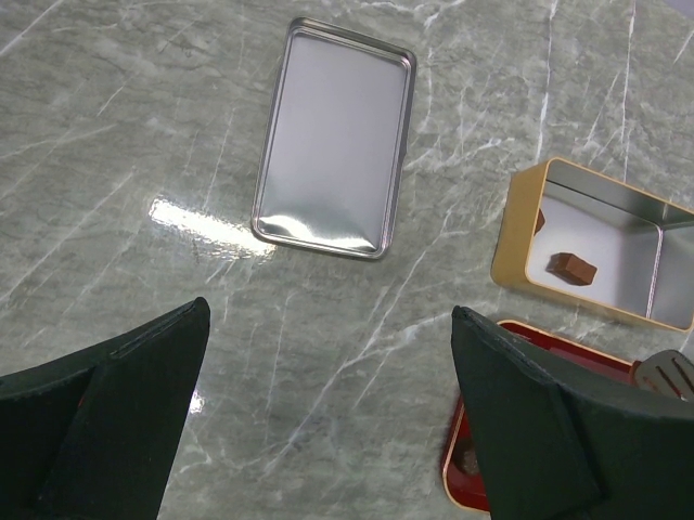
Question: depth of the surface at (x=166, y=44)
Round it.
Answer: 0.34 m

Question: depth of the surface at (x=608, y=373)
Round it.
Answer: 0.42 m

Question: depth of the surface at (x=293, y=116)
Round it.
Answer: 0.36 m

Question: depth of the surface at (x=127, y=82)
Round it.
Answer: 0.33 m

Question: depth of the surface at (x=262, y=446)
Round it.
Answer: 0.34 m

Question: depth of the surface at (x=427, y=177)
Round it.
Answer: 0.39 m

